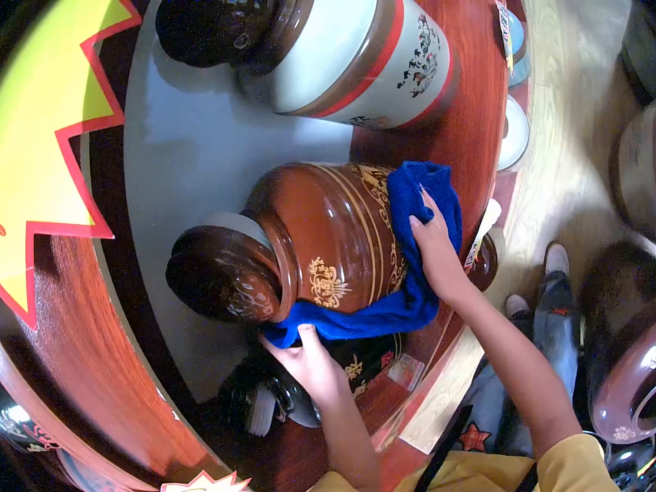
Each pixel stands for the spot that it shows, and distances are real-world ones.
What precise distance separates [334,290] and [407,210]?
4.58 inches

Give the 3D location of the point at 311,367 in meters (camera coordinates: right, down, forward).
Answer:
(-0.019, 0.128, 0.245)

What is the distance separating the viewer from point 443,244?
0.850ft

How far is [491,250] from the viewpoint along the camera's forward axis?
54.2 cm

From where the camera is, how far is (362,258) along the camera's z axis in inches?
9.20

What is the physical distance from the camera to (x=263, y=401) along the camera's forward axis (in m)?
0.313

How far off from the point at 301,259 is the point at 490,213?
30.2cm

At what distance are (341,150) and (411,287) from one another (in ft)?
1.108

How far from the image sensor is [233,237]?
0.737 feet

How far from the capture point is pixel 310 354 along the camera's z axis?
249 mm

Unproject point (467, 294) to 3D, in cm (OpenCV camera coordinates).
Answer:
(15.3, 5.2, 24.3)

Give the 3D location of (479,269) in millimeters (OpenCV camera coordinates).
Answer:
(391, 57, 566)

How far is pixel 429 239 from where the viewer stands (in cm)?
25.4

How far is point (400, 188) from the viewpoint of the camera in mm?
274

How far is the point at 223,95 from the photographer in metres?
0.320

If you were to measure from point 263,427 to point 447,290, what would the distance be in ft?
1.089
